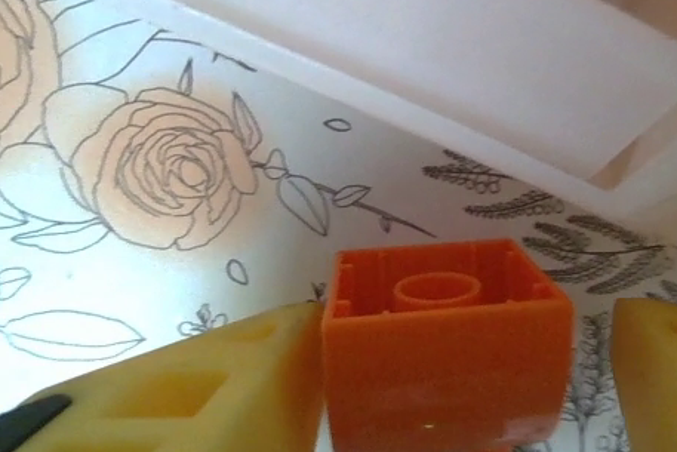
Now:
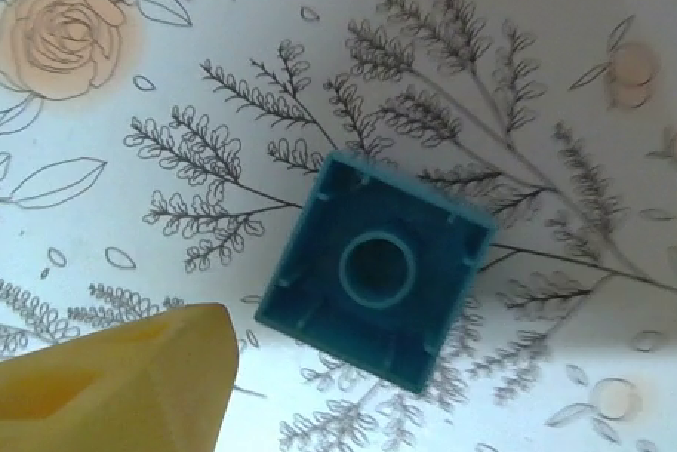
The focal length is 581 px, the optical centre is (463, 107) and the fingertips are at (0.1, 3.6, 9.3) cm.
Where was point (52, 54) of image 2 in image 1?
[148, 185]
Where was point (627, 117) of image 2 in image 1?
out of view
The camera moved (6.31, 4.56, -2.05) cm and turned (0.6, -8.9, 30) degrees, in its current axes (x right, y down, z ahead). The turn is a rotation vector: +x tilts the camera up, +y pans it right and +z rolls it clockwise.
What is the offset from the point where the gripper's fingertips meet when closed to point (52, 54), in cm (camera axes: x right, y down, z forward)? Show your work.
Same point in image 1: (148, 185)
Lens distortion: small
Corrected for the turn = (148, 185) rotated by (-0.6, 8.9, -30) degrees = (328, 303)
Disparity in x = 328 − 52 = 276 px
Pixels from centre = 328 − 463 = -135 px
Depth = (focal length × move right − pixels from centre × move ahead) / disparity = (581 × 6.31 − (-135) × (-2.05)) / 276 = (3666.11 − 276.75) / 276 = 3389.36 / 276 = 12.3 cm
Right of the camera = (x − centre x) × depth / focal length = (52 − 463) × 12.3 / 581 = -8.7 cm
Down from the camera = (y − centre y) × depth / focal length = (54 − 107) × 12.3 / 581 = -1.1 cm
Offset = (right, down, depth) − fingertips = (-8.7, -1.1, 12.3) − (0.1, 3.6, 9.3) = (-8.8, -4.7, 3.0) cm
Between the fingers? no
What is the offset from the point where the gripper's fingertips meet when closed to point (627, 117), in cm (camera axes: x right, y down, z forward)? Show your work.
Same point in image 1: out of view, so can't triangulate
Depth by eye ≈ 12.1 cm
Right of the camera = (x − centre x) × depth / focal length = (627 − 463) × 12.1 / 581 = 3.4 cm
Down from the camera = (y − centre y) × depth / focal length = (117 − 107) × 12.1 / 581 = 0.2 cm
Offset = (right, down, depth) − fingertips = (3.4, 0.2, 12.1) − (0.1, 3.6, 9.3) = (3.3, -3.4, 2.8) cm
Between the fingers? no
